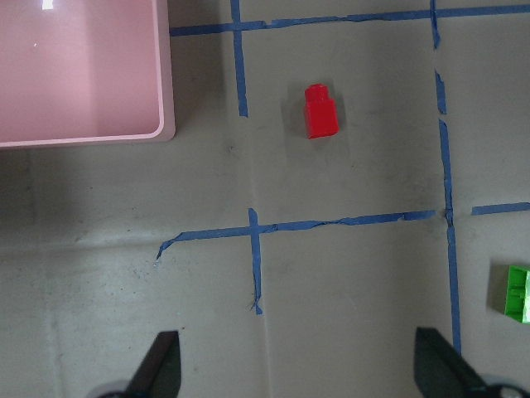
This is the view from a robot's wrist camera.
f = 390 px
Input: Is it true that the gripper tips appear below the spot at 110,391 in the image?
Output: no
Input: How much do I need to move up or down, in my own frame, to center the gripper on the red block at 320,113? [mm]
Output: 122 up
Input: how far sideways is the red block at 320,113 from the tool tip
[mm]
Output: 46 to the right
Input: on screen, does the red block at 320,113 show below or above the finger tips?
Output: above
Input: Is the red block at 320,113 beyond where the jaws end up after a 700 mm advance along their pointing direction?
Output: no
